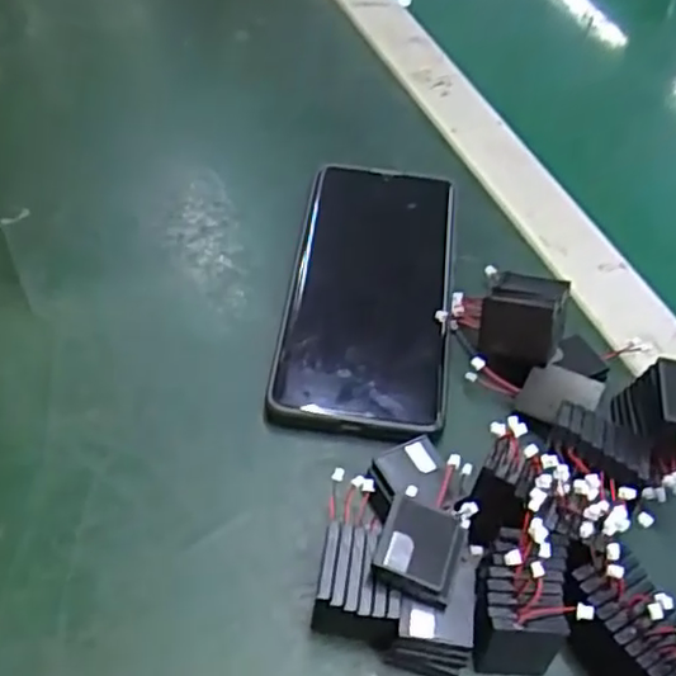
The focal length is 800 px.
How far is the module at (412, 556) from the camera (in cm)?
27.6
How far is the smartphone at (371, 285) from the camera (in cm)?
38.0
